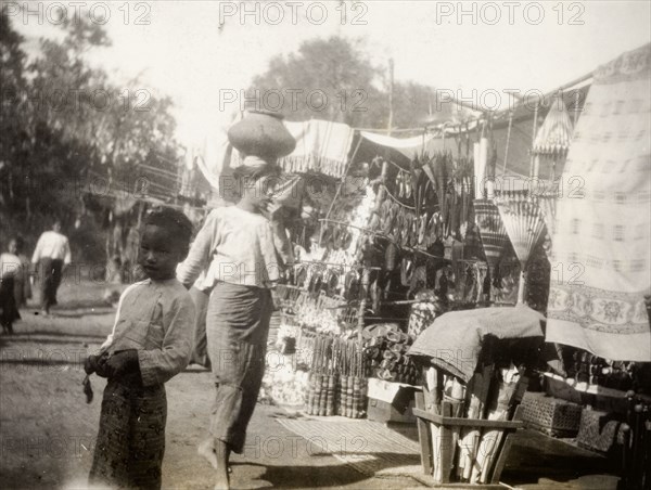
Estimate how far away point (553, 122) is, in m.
4.332
